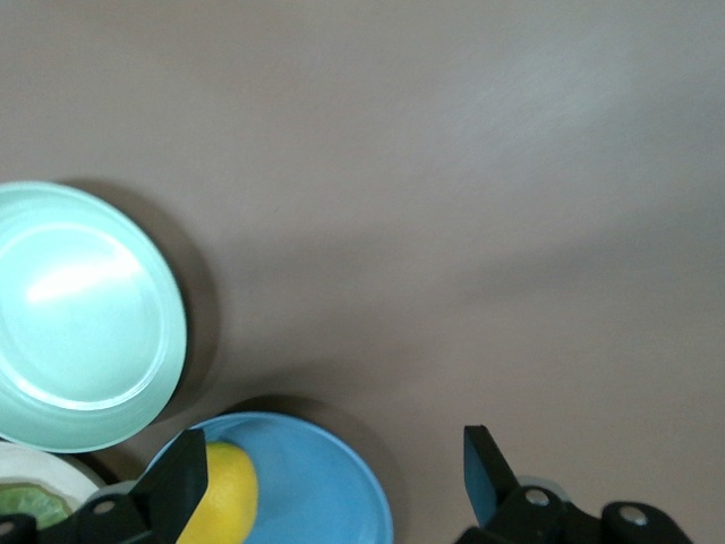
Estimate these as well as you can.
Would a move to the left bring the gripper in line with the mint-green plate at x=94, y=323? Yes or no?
yes
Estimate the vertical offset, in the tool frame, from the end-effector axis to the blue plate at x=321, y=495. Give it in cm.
The gripper should go 12.8cm down.
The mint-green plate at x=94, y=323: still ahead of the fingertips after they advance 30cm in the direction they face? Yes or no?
no
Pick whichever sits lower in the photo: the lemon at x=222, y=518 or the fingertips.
In the photo, the lemon at x=222, y=518 appears lower than the fingertips.
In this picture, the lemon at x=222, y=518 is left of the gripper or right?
Easy: left.
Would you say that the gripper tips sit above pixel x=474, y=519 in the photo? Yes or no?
Yes.
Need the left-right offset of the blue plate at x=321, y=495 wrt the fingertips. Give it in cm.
Best guess: 2.1cm left.
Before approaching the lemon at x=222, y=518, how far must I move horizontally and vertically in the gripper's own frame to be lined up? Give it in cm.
It's 8.4cm left and 11.8cm down in the gripper's frame.
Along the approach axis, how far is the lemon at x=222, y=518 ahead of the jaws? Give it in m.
It's 0.115m.
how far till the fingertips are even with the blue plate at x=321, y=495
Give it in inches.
6.1in or so.
